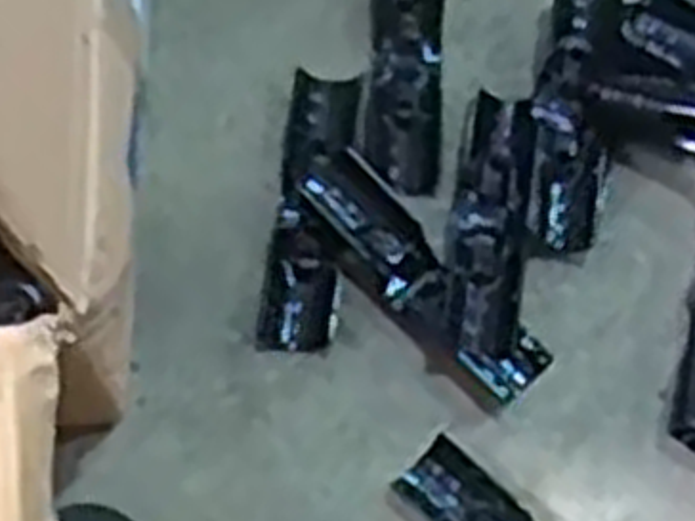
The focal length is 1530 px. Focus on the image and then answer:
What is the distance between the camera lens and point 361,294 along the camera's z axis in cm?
65.7

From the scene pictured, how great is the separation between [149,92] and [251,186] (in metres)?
0.069

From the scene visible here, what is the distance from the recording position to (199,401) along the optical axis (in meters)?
0.651

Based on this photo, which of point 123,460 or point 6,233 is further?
point 123,460

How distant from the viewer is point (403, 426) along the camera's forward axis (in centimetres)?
64.1

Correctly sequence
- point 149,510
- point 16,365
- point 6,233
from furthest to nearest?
point 149,510 → point 16,365 → point 6,233

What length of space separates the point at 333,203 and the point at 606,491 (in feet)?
0.556

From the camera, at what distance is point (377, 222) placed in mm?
666

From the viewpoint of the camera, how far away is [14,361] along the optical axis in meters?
0.518

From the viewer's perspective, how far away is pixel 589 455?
2.097ft

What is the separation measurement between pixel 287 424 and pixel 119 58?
17.2 centimetres

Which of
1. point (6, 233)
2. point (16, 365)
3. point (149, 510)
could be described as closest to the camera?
point (6, 233)

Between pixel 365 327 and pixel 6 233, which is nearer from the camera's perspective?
pixel 6 233

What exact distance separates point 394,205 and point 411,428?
9.8cm

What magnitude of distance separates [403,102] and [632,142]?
0.104 m

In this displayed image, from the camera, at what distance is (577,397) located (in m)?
0.647

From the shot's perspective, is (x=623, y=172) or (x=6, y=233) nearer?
(x=6, y=233)

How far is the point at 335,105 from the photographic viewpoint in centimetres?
68.4

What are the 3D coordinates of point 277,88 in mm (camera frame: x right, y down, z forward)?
(-32, -79, 698)

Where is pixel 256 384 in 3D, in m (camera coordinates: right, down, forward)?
(-0.038, 0.053, 0.652)

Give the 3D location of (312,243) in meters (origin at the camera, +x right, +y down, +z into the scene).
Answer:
(-0.015, -0.008, 0.665)

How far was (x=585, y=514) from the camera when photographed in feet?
2.073

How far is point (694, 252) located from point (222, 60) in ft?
0.761
